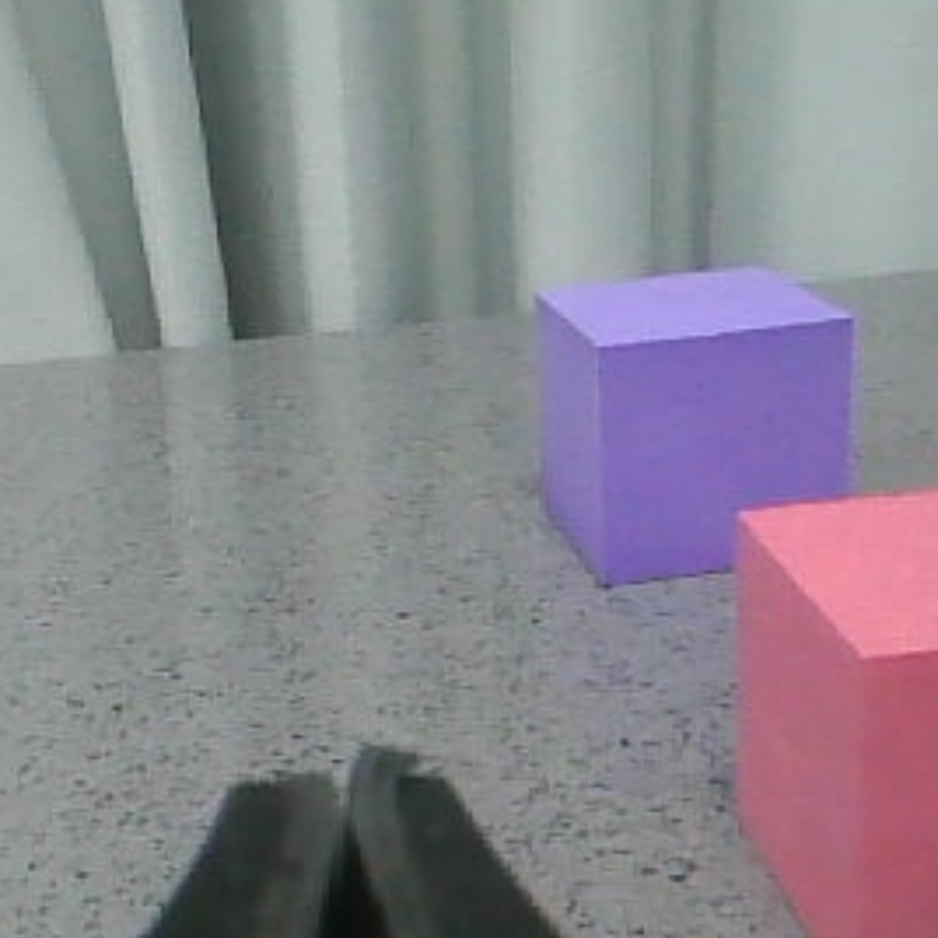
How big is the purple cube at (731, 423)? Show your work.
Real size ≈ 7.6 cm
Edge pixels: (544, 434), (851, 417)
Size in pixels = √((851 − 544)² + (434 − 417)²) = 307 px
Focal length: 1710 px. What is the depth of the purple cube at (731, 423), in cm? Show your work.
Depth = focal length × real size ÷ size in pixels = 1710 × 7.6 ÷ 307 = 42.3 cm
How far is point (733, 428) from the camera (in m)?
0.399
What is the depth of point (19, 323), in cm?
64.5
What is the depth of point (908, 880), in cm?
24.7
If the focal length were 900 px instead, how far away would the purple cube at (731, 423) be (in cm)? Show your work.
Depth = focal length × real size ÷ size in pixels = 900 × 7.6 ÷ 307 = 22.3 cm
